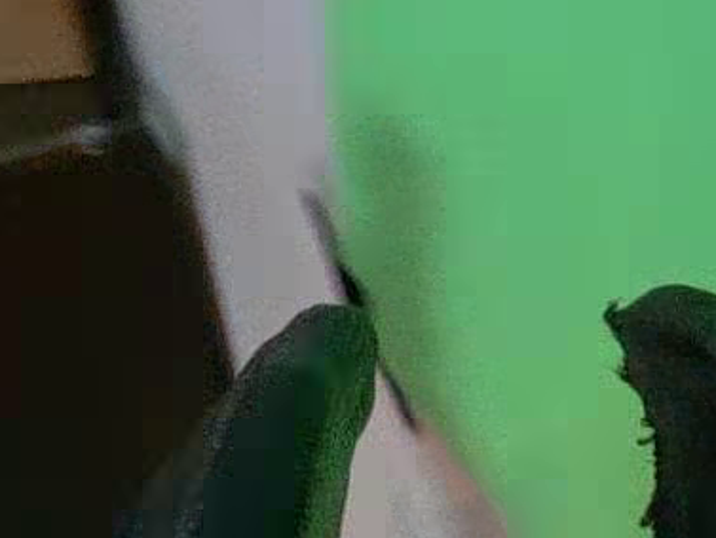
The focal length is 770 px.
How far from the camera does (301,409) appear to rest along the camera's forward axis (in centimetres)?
7.4

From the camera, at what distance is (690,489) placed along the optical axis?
79 mm

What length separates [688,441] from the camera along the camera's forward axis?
7.9 centimetres

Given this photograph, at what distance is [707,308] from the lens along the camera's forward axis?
0.088m

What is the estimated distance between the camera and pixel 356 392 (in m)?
0.090

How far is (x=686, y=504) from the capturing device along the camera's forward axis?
0.080 metres

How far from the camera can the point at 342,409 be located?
0.266ft

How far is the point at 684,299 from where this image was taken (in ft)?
0.298

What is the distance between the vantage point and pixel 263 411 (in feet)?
0.238
